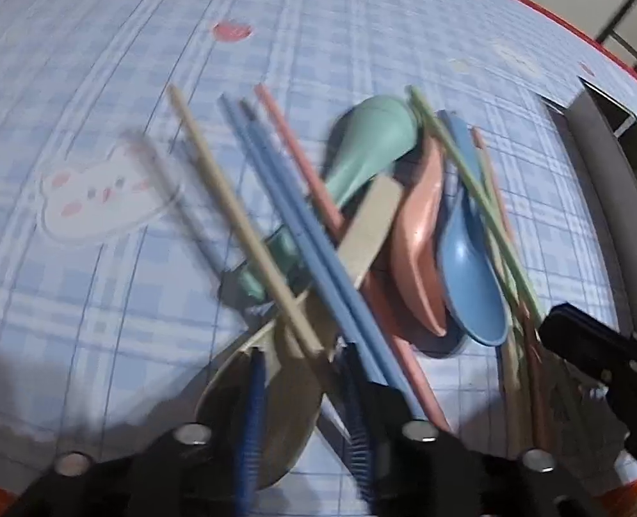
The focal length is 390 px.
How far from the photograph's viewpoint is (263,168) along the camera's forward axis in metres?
0.16

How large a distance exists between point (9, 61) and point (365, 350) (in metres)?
0.27

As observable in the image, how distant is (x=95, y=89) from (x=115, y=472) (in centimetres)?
19.2

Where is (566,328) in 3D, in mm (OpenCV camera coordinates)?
(109, 30, 146)

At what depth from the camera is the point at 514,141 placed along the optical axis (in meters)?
0.24

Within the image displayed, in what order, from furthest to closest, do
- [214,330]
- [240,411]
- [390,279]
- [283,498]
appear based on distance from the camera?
[390,279] > [214,330] > [283,498] > [240,411]

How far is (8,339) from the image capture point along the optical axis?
0.11 m

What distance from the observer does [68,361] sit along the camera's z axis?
0.12 metres

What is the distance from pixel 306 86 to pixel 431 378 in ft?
0.55

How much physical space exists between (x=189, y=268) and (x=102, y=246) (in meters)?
0.04

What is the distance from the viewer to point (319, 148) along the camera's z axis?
191 millimetres

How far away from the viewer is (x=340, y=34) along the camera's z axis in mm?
247

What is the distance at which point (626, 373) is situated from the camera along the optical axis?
0.12 metres

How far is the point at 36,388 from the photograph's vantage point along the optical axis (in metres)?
0.11

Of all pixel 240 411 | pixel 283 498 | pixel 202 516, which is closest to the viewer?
pixel 202 516

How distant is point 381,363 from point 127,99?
0.17 meters

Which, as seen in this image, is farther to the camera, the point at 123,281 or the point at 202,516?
the point at 123,281

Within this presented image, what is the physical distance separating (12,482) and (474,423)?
18.6cm

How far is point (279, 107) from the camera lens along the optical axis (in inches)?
7.77

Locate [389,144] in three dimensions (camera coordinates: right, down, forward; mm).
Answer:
(35, -56, 186)

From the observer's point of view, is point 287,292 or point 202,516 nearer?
point 202,516

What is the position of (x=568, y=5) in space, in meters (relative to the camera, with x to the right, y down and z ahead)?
(0.937, -0.932, 1.008)

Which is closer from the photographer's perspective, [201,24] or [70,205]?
[70,205]
